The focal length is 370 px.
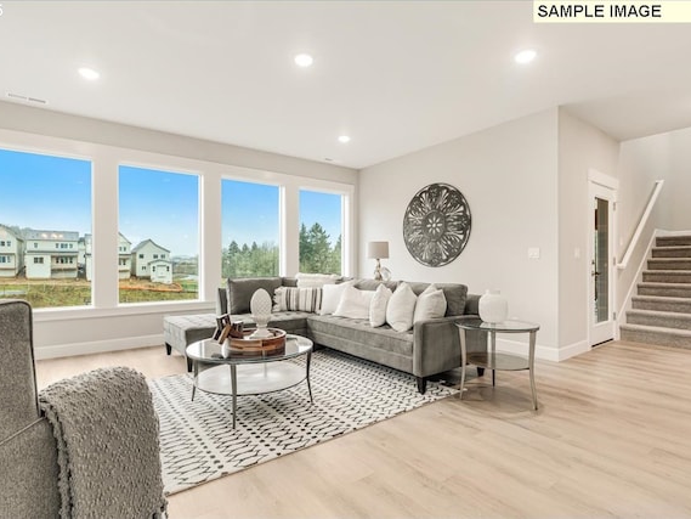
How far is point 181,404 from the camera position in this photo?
2750 millimetres

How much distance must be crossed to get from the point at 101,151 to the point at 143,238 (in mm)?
1112

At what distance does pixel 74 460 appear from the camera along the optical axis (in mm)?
853

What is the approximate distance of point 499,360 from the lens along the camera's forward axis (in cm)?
308

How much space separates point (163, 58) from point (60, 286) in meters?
2.87

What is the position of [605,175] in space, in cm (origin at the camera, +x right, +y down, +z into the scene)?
(326, -105, 481)

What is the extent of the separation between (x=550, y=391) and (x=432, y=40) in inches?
114

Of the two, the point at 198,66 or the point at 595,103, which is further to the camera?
the point at 595,103

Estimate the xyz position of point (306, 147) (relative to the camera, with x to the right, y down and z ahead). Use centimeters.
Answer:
(-57, -163, 544)

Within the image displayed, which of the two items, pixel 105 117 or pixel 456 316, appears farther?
pixel 105 117

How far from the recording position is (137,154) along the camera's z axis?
14.8 feet

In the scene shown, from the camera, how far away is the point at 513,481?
6.06 feet

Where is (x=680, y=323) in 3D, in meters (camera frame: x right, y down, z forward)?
(4.20, 0.81, 4.82)

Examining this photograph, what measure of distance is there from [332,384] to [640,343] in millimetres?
4257

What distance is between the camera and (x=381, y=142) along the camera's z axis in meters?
5.26

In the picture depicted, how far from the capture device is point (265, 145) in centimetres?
529

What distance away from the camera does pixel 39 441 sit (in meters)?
0.82

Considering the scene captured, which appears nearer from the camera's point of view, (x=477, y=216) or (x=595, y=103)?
(x=595, y=103)

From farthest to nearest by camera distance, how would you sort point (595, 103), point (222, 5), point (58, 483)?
point (595, 103), point (222, 5), point (58, 483)

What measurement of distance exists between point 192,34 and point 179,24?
0.12 meters

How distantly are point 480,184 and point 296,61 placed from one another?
278 centimetres

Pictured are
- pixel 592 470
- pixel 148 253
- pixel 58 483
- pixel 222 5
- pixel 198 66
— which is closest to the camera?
pixel 58 483

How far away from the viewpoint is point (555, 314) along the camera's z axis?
400 centimetres
